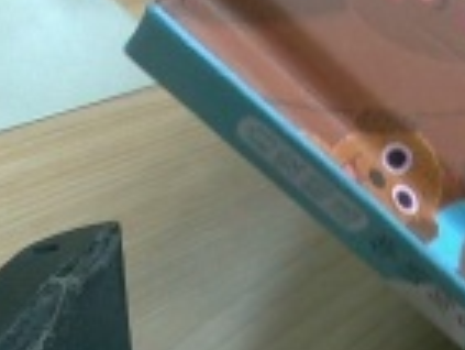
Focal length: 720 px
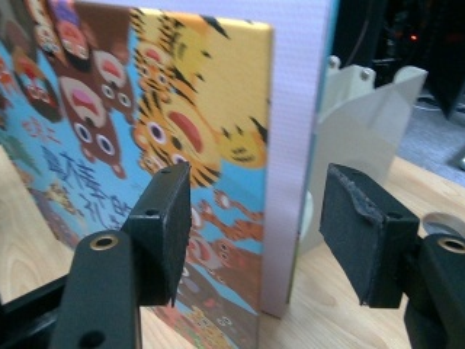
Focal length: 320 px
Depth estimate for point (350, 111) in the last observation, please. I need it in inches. 8.9 inches from the camera.
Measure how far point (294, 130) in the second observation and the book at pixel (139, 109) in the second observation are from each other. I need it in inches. Around 3.1 inches.
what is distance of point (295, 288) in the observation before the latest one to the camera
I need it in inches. About 8.1 inches.
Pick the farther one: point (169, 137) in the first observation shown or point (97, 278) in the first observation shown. Point (169, 137) in the first observation shown is more distant.
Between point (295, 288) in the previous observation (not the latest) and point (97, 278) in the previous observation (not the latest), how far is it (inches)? approx 4.7 inches
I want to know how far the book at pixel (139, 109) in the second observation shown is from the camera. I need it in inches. It's about 5.3 inches away.
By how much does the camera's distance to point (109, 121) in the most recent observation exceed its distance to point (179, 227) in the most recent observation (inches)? Roughly 2.7 inches farther from the camera.
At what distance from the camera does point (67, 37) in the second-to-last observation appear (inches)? Estimated at 11.0 inches.
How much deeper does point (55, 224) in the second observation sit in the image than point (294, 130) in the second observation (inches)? Point (55, 224) in the second observation sits 5.9 inches further back.
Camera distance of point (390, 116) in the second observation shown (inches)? The camera is 10.5 inches from point (390, 116) in the second observation shown.
